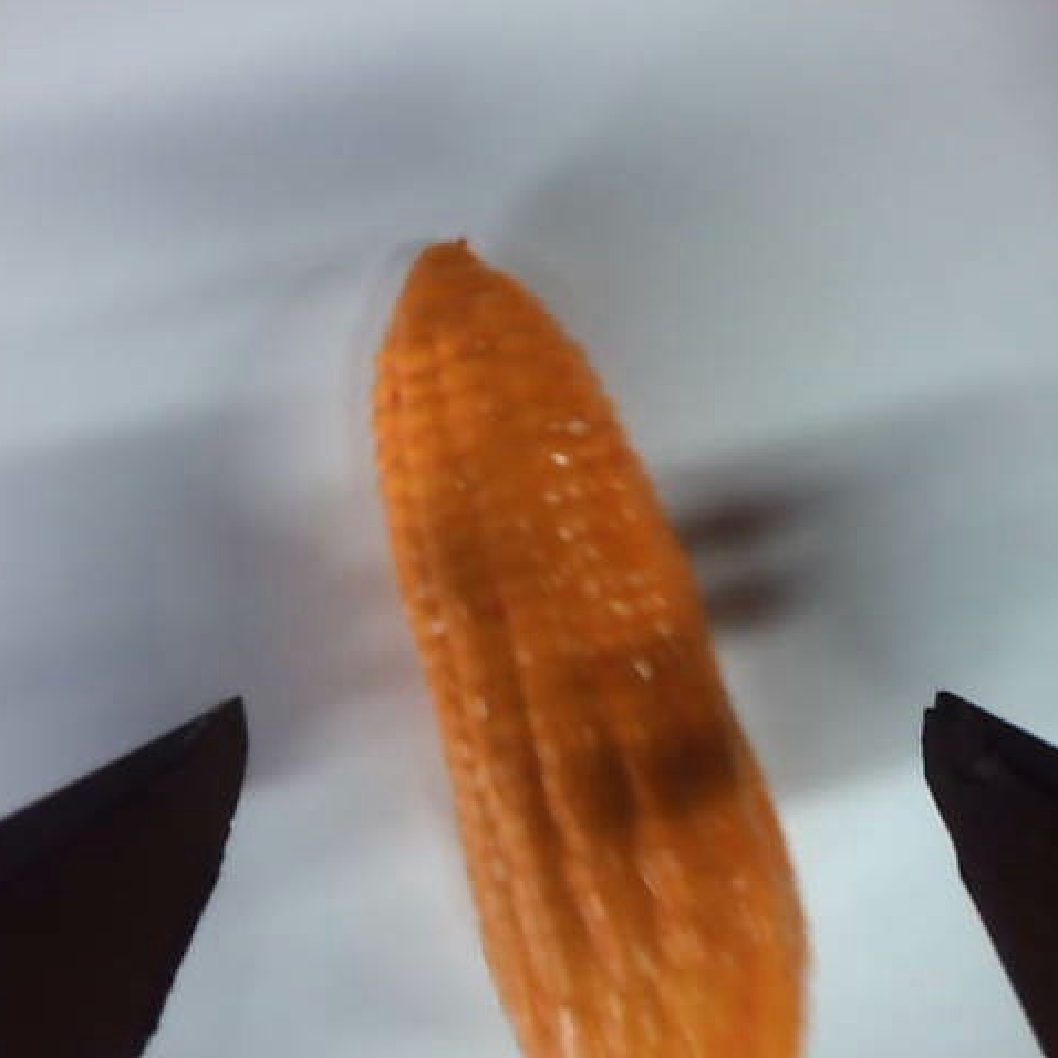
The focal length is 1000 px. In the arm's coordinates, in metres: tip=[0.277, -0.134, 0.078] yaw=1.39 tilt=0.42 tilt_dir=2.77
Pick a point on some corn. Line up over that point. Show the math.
Corn: at (552, 660)
Where the gripper would land: (589, 731)
Offset right in the picture ≈ -0.005 m
Offset up in the picture ≈ 0.010 m
Picture right, in the arm's axes = (cos(yaw), sin(yaw)) = (cos(1.39), sin(1.39)) = (0.180, 0.984)
Picture up, in the arm's axes = (-sin(yaw), cos(yaw)) = (-0.984, 0.180)
Move = offset right × picture right + offset up × picture up = -0.005 × (0.180, 0.984) + 0.010 × (-0.984, 0.180) = (-0.011, -0.003) m
Goal = tip + move = (0.277, -0.134) + (-0.011, -0.003) = (0.266, -0.137) m
Length of the move = √((-0.011)² + (-0.003)²) = 0.011 m
Lined up already (within 0.02 m)? 0.011 < 0.02, so yes
